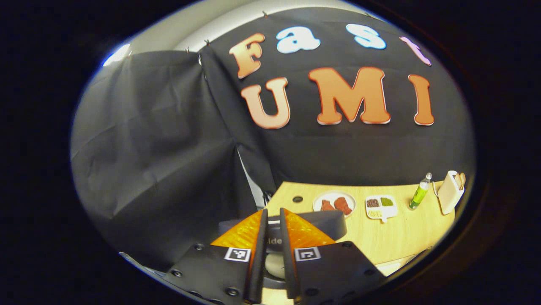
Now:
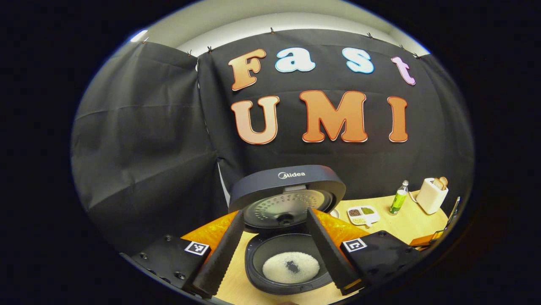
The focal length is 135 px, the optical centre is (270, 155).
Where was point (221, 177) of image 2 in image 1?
[242, 161]
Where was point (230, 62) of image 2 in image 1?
[230, 51]
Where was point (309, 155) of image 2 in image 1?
[327, 137]
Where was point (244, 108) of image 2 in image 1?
[254, 93]
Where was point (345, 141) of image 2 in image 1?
[366, 122]
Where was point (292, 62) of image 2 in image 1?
[294, 41]
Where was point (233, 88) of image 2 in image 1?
[239, 75]
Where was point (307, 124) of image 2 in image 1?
[321, 105]
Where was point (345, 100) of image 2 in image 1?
[361, 77]
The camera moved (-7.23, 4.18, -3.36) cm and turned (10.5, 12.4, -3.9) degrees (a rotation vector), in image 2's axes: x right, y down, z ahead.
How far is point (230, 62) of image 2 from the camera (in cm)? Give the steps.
Same point in image 1: (230, 51)
Lens distortion: too large to triangulate
Depth by eye: about 75.9 cm
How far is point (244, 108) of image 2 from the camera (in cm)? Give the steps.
Same point in image 1: (254, 93)
Lens distortion: too large to triangulate
Depth by eye: about 82.4 cm
